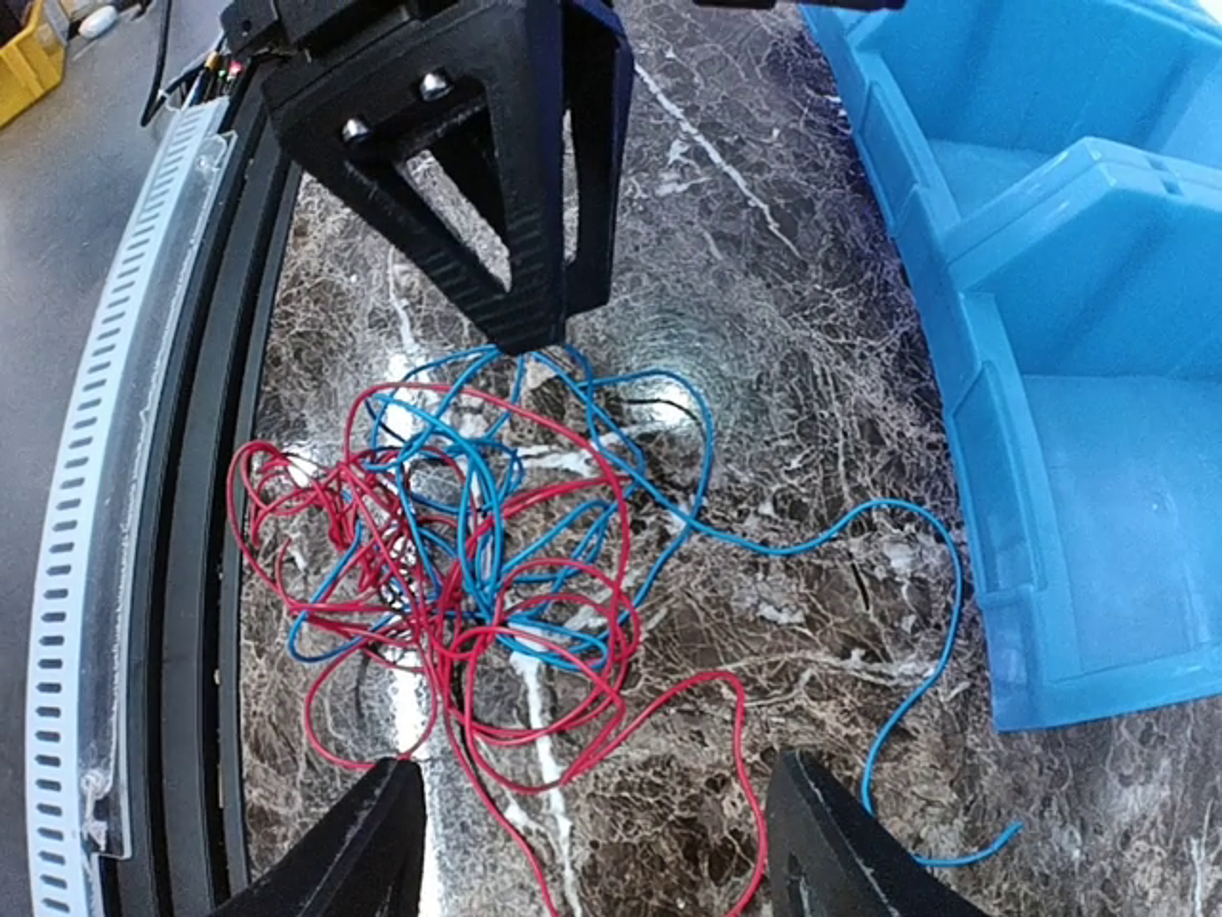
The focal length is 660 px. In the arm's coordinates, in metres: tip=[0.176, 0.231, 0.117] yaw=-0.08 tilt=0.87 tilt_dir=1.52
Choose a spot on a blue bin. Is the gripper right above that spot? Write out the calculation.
Blue bin: at (1037, 134)
Spot straight below the gripper: (610, 765)
Error right in the image ~ 0.248 m
Error up in the image ~ 0.289 m
Image right, in the arm's axes = (cos(yaw), sin(yaw)) = (cos(-0.08), sin(-0.08)) = (0.997, -0.080)
Image up, in the arm's axes = (-sin(yaw), cos(yaw)) = (0.080, 0.997)
Move = error right * image right + error up * image up = 0.248 * (0.997, -0.080) + 0.289 * (0.080, 0.997) = (0.270, 0.268) m
New position = tip + move = (0.176, 0.231) + (0.270, 0.268) = (0.446, 0.499) m
Distance to move = sqrt(0.270**2 + 0.268**2) = 0.380 m
Lined up (within 0.02 m)? 0.380 >= 0.02, so no
